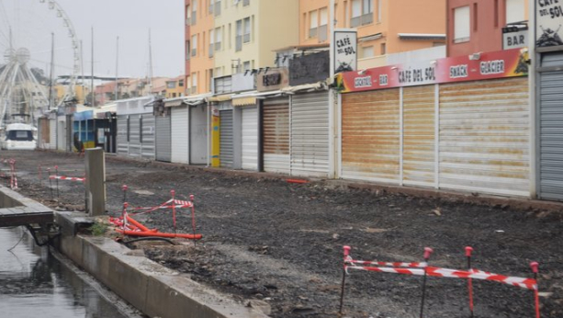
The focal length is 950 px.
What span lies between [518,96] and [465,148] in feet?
7.74

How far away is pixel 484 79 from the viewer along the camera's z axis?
71.1ft

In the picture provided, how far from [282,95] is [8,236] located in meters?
17.3

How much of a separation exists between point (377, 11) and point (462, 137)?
1373 inches

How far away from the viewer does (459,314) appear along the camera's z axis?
832cm

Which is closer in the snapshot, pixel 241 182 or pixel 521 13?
pixel 241 182

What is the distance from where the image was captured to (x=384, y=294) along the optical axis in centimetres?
940

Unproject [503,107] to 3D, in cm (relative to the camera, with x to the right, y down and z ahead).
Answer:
(487, -112, 2095)

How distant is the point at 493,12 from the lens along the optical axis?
43.1 meters

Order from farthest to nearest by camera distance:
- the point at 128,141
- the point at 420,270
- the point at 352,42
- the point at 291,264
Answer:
the point at 128,141 > the point at 352,42 > the point at 291,264 > the point at 420,270

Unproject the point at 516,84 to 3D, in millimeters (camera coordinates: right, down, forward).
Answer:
(5033, -1602, 20457)

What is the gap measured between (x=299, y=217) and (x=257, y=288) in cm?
867

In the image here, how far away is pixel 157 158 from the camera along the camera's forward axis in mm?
53193

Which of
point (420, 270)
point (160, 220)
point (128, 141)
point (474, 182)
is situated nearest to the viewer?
point (420, 270)

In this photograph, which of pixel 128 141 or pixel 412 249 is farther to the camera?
pixel 128 141

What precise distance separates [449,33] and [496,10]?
350cm

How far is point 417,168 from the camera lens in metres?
24.5

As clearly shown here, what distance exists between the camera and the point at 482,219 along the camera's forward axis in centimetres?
1729

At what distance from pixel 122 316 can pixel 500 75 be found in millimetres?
13237

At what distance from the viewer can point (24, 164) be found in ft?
172

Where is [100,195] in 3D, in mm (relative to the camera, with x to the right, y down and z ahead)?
(-3181, 637, 16543)

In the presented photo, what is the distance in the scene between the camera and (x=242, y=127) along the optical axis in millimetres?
39277

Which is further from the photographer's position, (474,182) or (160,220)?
(474,182)
